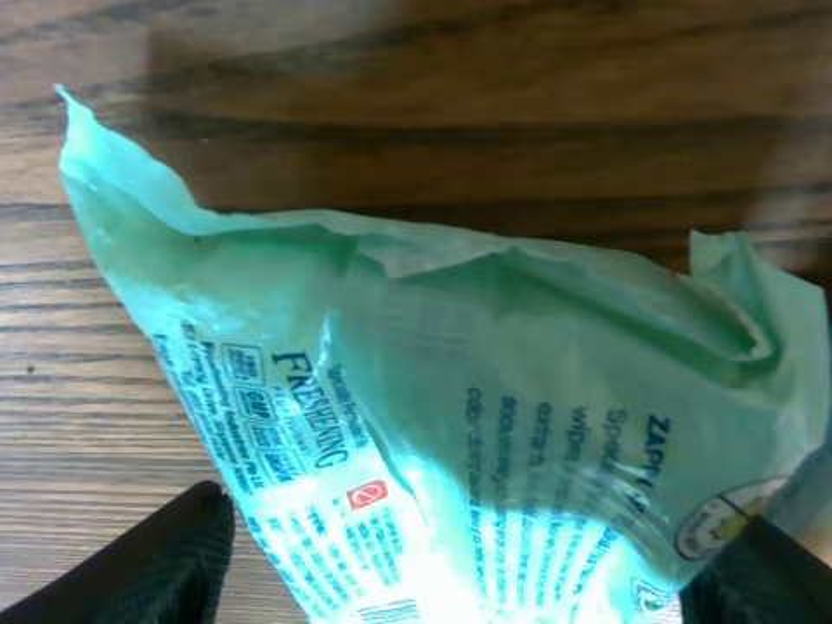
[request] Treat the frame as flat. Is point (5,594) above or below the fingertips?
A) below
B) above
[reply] A
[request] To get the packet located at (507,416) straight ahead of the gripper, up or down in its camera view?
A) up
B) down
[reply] A
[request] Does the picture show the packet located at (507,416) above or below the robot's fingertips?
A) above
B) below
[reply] A
